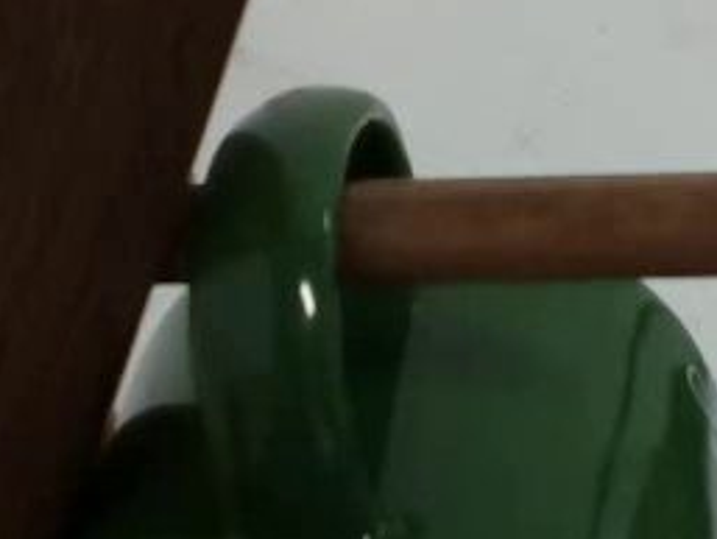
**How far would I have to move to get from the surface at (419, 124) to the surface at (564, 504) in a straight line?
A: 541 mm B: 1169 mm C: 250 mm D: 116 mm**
C

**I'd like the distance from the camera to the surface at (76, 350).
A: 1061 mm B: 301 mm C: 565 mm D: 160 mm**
D

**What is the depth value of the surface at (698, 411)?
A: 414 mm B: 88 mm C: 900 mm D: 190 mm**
D

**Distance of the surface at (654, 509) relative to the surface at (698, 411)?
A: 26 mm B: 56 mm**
A

